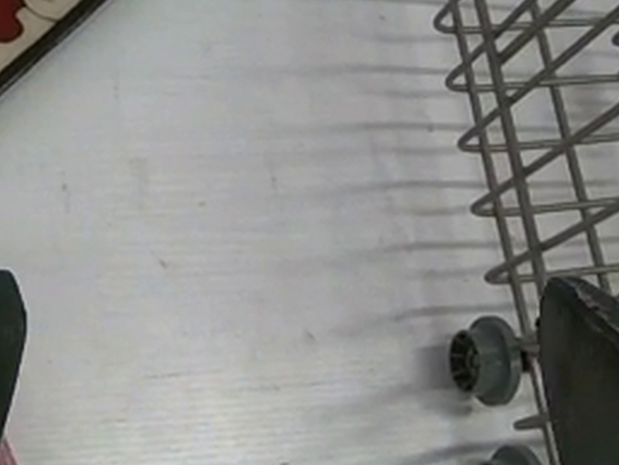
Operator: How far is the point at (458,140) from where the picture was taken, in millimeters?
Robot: It's roughly 446mm from the lens.
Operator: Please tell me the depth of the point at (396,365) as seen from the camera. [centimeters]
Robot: I'd estimate 40cm.
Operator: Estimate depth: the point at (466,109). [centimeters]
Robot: Estimated at 45cm.
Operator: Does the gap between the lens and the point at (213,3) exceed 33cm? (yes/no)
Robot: Yes
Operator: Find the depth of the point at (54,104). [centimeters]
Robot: Its depth is about 38cm.
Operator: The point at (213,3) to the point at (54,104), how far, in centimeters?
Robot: ~9cm
